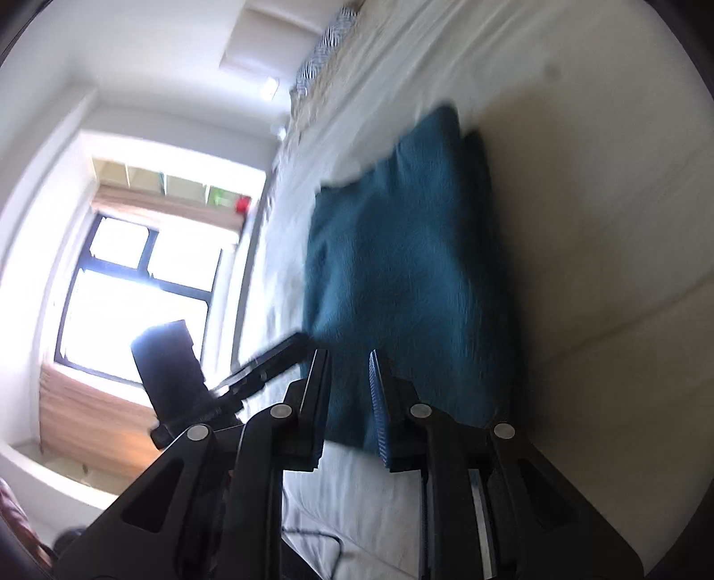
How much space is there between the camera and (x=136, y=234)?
256.9 centimetres

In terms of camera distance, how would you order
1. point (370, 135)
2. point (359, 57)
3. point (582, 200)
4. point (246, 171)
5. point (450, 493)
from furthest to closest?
point (246, 171) → point (359, 57) → point (370, 135) → point (582, 200) → point (450, 493)

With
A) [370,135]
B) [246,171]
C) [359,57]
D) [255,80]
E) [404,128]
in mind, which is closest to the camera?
[404,128]

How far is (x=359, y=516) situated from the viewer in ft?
0.726

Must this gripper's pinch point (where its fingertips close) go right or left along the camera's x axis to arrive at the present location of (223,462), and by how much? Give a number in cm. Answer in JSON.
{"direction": "left", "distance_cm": 4.0}

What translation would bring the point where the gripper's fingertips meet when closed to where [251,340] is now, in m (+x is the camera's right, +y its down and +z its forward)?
(-0.316, 0.121, 0.697)

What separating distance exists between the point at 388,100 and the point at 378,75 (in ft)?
0.549

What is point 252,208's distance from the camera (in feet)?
8.593

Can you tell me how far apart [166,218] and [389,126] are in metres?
3.044

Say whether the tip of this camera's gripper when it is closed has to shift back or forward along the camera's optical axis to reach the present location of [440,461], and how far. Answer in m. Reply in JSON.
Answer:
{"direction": "back", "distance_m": 0.072}

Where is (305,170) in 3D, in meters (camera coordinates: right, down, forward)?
(-0.141, -0.359, 0.774)

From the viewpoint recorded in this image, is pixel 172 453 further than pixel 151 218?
No

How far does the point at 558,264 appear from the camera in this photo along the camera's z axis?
0.135m

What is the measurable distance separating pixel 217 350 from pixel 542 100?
10.007 feet

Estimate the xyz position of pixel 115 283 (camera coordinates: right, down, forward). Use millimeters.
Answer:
(-2712, -81, 2323)

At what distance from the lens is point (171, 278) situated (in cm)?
269.3

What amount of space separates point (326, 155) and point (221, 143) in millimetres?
2141

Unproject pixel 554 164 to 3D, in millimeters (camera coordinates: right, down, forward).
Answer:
(143, -89, 142)

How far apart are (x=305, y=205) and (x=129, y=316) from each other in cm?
293.7

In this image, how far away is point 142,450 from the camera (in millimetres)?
1761

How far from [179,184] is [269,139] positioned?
114.4 cm

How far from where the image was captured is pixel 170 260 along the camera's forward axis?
2.721m

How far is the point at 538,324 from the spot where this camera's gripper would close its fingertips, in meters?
0.114

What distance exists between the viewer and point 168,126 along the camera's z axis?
1.854m

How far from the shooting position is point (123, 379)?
6.951 feet

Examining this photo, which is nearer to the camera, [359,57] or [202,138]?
[359,57]

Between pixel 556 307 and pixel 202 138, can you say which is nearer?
pixel 556 307
